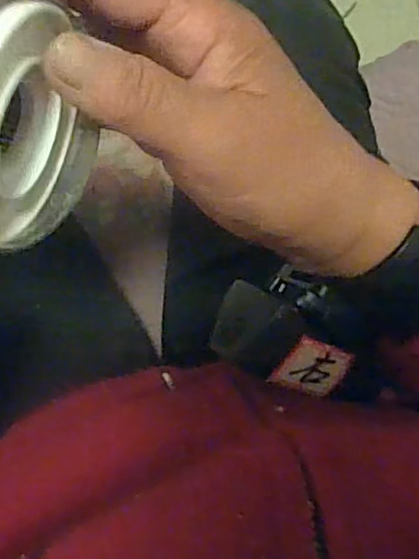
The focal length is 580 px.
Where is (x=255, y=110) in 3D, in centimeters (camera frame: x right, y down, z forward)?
(1.2, -4.7, 16.0)

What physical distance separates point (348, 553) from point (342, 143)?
151 millimetres

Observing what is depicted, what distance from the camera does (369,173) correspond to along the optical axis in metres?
0.188

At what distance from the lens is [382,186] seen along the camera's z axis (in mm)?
191

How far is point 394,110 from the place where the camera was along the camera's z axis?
0.529m

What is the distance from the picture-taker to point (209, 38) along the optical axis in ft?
0.544

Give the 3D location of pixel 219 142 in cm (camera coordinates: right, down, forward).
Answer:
(0.2, -3.7, 15.7)

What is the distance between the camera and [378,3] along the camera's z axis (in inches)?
46.42

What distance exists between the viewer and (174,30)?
0.543 feet

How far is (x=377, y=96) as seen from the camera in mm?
532

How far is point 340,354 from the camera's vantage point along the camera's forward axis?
0.230m

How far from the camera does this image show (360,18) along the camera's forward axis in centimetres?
118.0

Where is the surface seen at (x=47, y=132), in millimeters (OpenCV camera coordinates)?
(-52, -47, 178)
